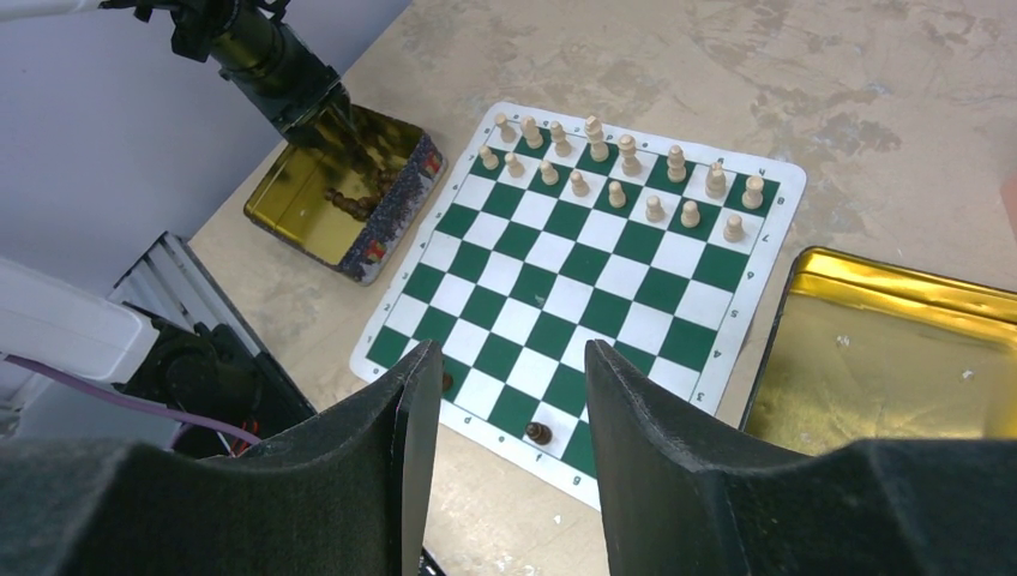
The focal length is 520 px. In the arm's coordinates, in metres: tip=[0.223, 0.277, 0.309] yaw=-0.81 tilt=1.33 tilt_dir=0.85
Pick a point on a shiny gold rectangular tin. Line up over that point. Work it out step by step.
Shiny gold rectangular tin: at (888, 365)
Where the gripper would land: (639, 463)
Offset right in the picture: about 0.185 m
Offset up in the picture: about 0.061 m
Picture right, in the arm's axes = (cos(yaw), sin(yaw)) = (cos(-0.81), sin(-0.81)) = (0.689, -0.724)
Picture up, in the arm's axes = (-sin(yaw), cos(yaw)) = (0.724, 0.689)
Move = offset right * picture right + offset up * picture up = 0.185 * (0.689, -0.724) + 0.061 * (0.724, 0.689) = (0.172, -0.092) m
New position = tip + move = (0.223, 0.277) + (0.172, -0.092) = (0.395, 0.185) m
Length of the move = sqrt(0.172^2 + (-0.092)^2) = 0.195 m
Lined up before moving (within 0.02 m)? 0.195 >= 0.02, so no
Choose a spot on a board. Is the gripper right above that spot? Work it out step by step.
Board: at (541, 270)
Where the gripper would land: (639, 463)
Offset right in the picture: about -0.074 m
Offset up in the picture: about 0.176 m
Picture right, in the arm's axes = (cos(yaw), sin(yaw)) = (cos(-0.81), sin(-0.81)) = (0.689, -0.724)
Picture up, in the arm's axes = (-sin(yaw), cos(yaw)) = (0.724, 0.689)
Move = offset right * picture right + offset up * picture up = -0.074 * (0.689, -0.724) + 0.176 * (0.724, 0.689) = (0.076, 0.175) m
New position = tip + move = (0.223, 0.277) + (0.076, 0.175) = (0.299, 0.452) m
Length of the move = sqrt(0.076^2 + 0.175^2) = 0.191 m
Lined up (within 0.02 m)? 0.191 >= 0.02, so no
